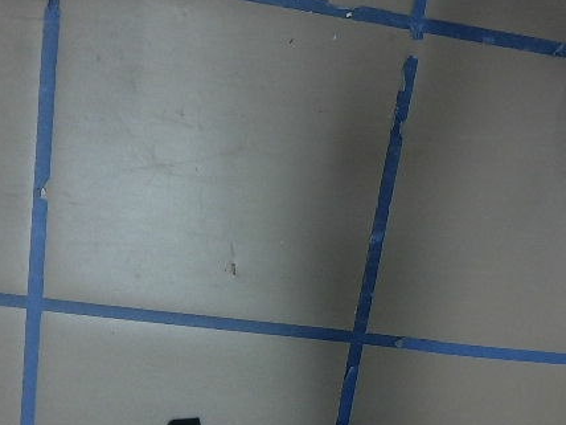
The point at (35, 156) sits 0.44 metres from the camera.
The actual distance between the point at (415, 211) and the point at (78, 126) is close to 0.25 metres.
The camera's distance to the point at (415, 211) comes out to 0.45 metres.
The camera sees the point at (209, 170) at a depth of 0.44 metres.
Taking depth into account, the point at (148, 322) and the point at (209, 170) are 0.13 metres apart.
